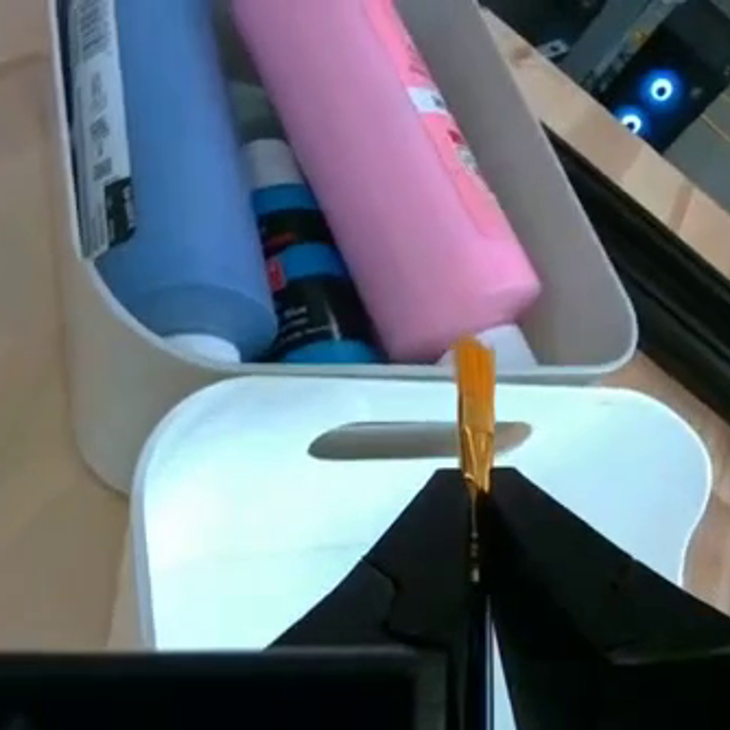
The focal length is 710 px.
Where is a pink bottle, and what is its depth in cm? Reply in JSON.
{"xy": [418, 221], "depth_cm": 19.7}
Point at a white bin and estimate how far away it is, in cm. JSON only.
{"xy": [132, 379], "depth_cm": 13.4}
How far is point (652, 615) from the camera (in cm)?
6.3
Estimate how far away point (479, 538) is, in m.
0.094
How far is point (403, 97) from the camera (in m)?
0.207
